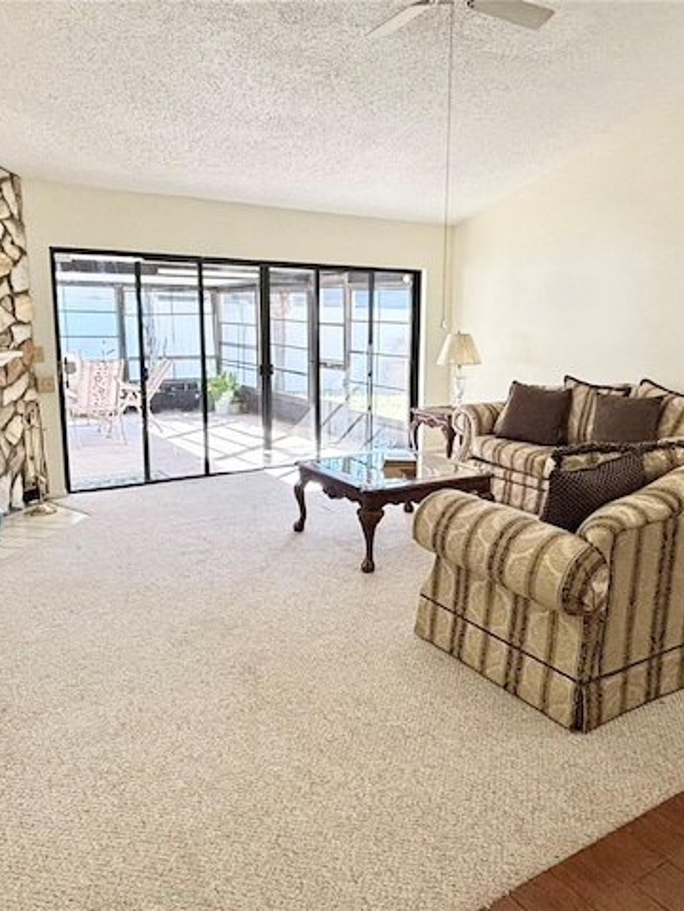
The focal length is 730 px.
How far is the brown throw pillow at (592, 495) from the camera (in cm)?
266.6
